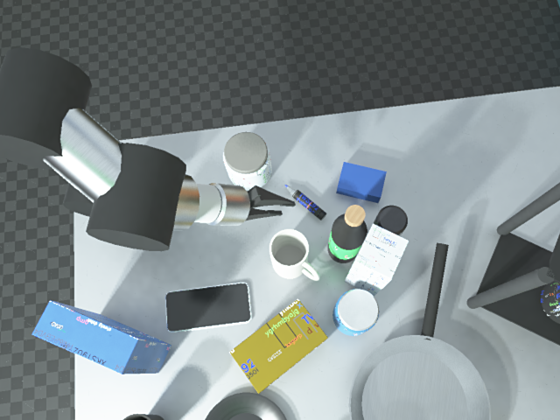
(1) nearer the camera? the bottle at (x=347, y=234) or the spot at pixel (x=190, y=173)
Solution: bottle at (x=347, y=234)
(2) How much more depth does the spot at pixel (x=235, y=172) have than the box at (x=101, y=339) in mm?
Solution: 204
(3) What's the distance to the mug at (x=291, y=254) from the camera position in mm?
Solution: 1001
